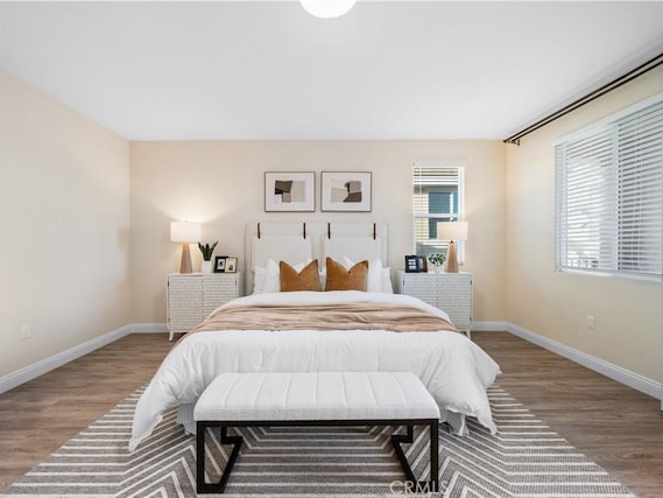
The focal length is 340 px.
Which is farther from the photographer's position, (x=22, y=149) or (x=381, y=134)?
(x=381, y=134)

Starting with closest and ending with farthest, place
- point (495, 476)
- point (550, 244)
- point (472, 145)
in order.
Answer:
1. point (495, 476)
2. point (550, 244)
3. point (472, 145)

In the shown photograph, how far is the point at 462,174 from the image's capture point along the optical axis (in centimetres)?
466

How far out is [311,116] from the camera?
368 centimetres

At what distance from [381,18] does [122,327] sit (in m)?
4.45

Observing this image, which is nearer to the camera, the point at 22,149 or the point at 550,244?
the point at 22,149

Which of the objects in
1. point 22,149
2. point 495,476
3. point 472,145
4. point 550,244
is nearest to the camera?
point 495,476

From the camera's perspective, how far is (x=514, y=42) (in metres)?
2.42

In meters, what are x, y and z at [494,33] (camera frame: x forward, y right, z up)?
(2.31, 1.09, 1.45)

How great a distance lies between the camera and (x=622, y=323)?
9.85 ft

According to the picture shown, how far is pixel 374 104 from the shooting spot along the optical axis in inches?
134

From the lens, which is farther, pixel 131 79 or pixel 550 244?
pixel 550 244

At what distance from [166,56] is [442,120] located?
9.37 ft

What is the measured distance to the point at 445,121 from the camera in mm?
3926

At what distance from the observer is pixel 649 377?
9.09 feet

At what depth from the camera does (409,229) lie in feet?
15.1

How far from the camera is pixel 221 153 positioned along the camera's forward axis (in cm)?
449

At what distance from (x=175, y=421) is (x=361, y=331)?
4.54 ft

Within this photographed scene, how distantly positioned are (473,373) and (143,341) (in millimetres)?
3762

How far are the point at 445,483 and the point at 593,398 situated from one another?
1.75 metres

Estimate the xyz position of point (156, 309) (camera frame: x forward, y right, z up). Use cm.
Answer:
(446, -236, -82)

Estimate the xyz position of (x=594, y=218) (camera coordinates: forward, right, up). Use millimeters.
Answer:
(3337, 2508, 289)

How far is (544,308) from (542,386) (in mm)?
1362
